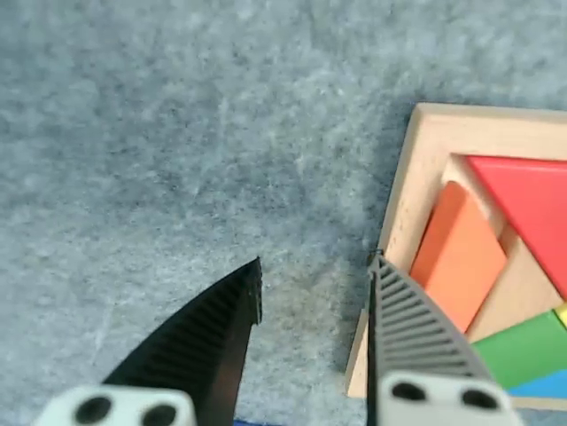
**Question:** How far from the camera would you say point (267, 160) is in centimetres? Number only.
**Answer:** 11.2

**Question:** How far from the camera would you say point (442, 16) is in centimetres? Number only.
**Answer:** 9.0

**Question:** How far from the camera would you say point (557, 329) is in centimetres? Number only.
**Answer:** 13.1

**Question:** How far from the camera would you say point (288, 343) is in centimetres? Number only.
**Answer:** 15.8

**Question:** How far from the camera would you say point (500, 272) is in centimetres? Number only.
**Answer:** 12.0

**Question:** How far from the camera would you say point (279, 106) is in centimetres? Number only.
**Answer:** 10.3

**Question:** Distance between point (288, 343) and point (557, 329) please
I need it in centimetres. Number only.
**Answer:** 9.3

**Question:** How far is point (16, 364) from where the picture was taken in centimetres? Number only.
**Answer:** 17.5

